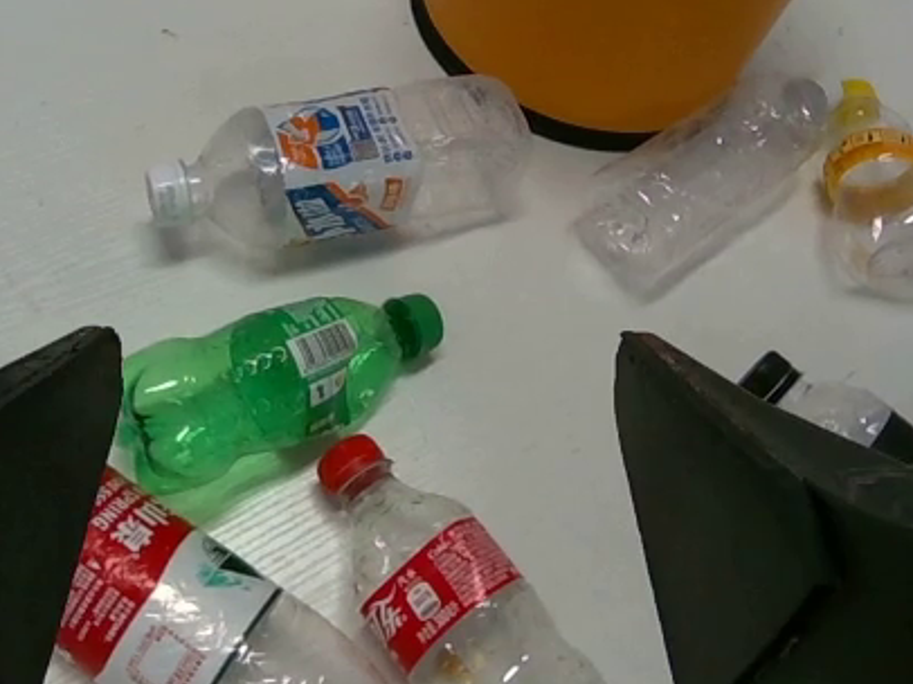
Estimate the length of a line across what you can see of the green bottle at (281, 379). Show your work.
Physical span ~ 5.8 cm
Edge pixels: (260, 313), (302, 442)
Span in pixels = sqrt((302 - 260)**2 + (442 - 313)**2) = 136 px
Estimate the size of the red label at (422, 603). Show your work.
Physical span ~ 5.7 cm
Edge pixels: (381, 639), (494, 543)
Span in pixels = sqrt((494 - 381)**2 + (639 - 543)**2) = 148 px
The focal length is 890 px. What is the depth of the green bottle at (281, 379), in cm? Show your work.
Depth = focal length * physical span / span in pixels = 890 * 5.8 / 136 = 38.0 cm
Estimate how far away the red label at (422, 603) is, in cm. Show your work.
Depth = focal length * physical span / span in pixels = 890 * 5.7 / 148 = 34.3 cm
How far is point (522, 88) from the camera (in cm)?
52.7
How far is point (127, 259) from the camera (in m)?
0.446
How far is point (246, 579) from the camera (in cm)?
32.6
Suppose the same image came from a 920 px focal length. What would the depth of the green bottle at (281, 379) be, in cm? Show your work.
Depth = focal length * physical span / span in pixels = 920 * 5.8 / 136 = 39.2 cm
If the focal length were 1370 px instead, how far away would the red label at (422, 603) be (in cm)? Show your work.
Depth = focal length * physical span / span in pixels = 1370 * 5.7 / 148 = 52.8 cm
